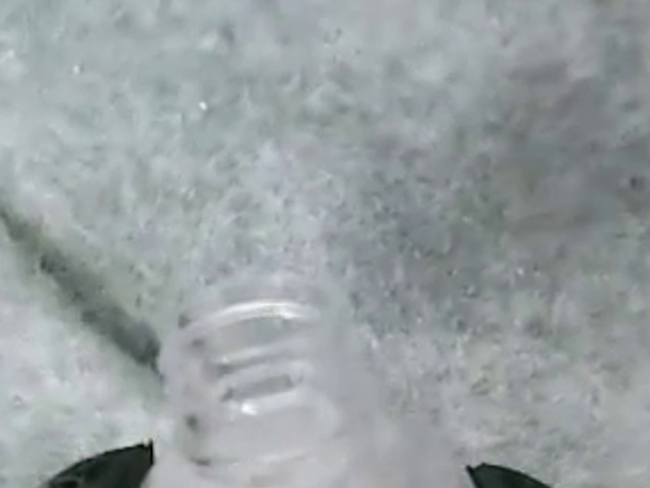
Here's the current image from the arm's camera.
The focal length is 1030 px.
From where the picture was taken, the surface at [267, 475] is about 11.9 centimetres away.
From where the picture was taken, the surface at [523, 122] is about 15.3 centimetres away.
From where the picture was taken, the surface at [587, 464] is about 17.5 centimetres away.
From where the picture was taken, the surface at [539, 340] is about 16.6 centimetres away.
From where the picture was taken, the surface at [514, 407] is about 17.1 centimetres away.
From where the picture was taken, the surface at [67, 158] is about 15.8 centimetres away.
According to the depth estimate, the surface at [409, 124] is 15.4 centimetres from the camera.
